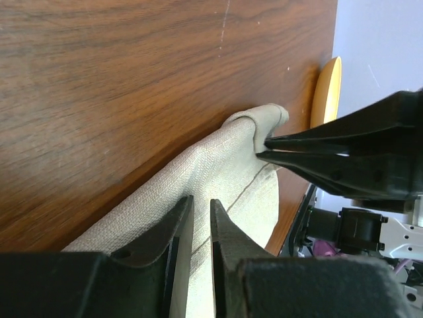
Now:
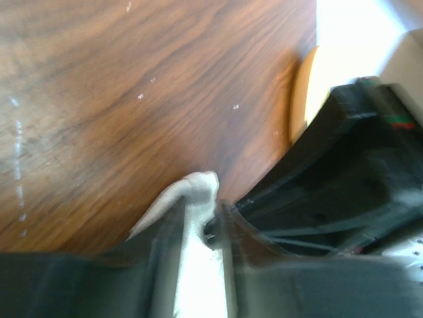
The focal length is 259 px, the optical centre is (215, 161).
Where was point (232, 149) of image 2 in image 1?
[282, 97]
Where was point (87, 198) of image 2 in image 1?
[233, 61]
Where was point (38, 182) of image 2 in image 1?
[224, 35]
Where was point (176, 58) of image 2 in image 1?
[271, 13]
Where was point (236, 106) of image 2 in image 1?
[288, 69]
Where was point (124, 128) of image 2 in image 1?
[250, 35]
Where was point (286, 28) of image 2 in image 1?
[316, 36]
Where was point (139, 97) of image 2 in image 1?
[257, 23]
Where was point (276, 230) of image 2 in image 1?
moved
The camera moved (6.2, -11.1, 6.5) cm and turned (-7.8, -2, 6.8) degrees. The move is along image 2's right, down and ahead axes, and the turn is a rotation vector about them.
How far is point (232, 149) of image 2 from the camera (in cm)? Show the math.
Same point in image 1: (282, 97)
Lens distortion: small
Corrected for the turn = (282, 97) rotated by (7.8, 2, -6.8) degrees = (284, 49)
Disparity in y = 49 - 149 = -100 px
Pixels from centre = 49 - 161 = -112 px
Depth = (focal length × move down - pixels from centre × move ahead) / disparity = (259 × (-11.1) - (-112) × 6.5) / (-100) = (-2874.9 - (-728)) / (-100) = -2146.9 / (-100) = 21.5 cm
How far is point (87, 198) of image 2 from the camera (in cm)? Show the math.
Same point in image 1: (233, 61)
Lens distortion: small
Corrected for the turn = (233, 61) rotated by (7.8, 2, -6.8) degrees = (229, 16)
Disparity in y = 16 - 198 = -182 px
Pixels from centre = 16 - 161 = -145 px
Depth = (focal length × move down - pixels from centre × move ahead) / disparity = (259 × (-11.1) - (-145) × 6.5) / (-182) = (-2874.9 - (-942.5)) / (-182) = -1932.4 / (-182) = 10.6 cm
